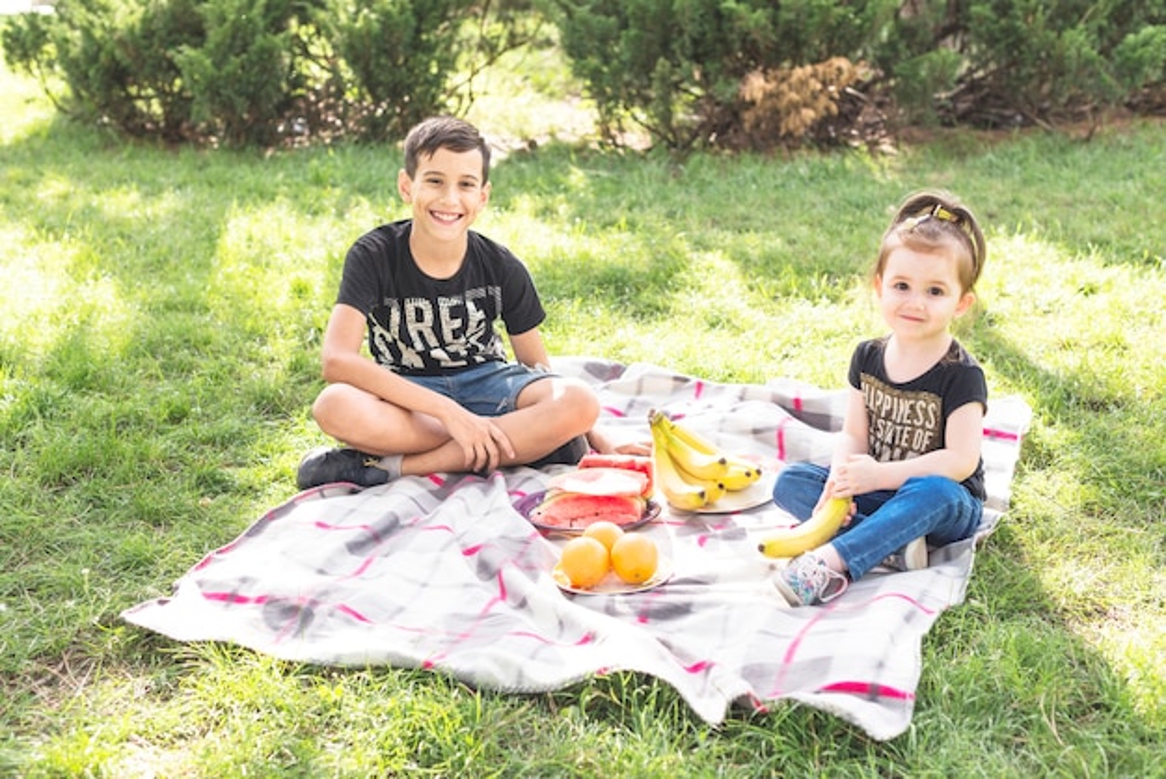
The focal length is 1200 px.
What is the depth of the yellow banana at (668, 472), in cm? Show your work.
Edges: (651, 429), (708, 503)
True size ≈ 30.3 cm
Size in the image = √((708 − 651)² + (503 − 429)²) = 93 px
Depth = focal length × true size / size in the image = 1200 × 30.3 / 93 = 391.0 cm
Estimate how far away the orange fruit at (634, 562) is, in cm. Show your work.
Edges: (634, 532), (634, 585)
True size ≈ 14.4 cm
Size in the image = 585 − 532 = 53 px
Depth = focal length × true size / size in the image = 1200 × 14.4 / 53 = 326.0 cm
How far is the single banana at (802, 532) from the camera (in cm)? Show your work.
Edges: (761, 554), (853, 503)
True size ≈ 29.6 cm
Size in the image = √((853 − 761)² + (554 − 503)²) = 105 px
Depth = focal length × true size / size in the image = 1200 × 29.6 / 105 = 338.3 cm
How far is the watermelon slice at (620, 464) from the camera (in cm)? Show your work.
Edges: (582, 458), (653, 489)
True size ≈ 25.7 cm
Size in the image = √((653 − 582)² + (489 − 458)²) = 77 px
Depth = focal length × true size / size in the image = 1200 × 25.7 / 77 = 400.5 cm
